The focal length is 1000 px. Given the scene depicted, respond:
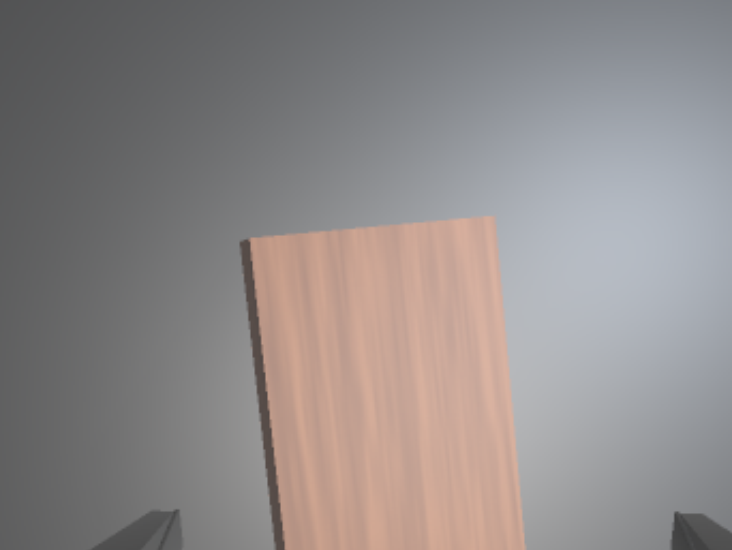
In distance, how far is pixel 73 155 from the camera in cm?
19.5

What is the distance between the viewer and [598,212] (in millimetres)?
214

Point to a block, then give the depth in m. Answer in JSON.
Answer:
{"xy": [390, 435], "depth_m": 0.179}

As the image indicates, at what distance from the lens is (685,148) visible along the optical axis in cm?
21.8

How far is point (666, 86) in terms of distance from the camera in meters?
0.217

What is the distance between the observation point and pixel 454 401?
0.181 meters

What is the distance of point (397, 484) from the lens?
179mm
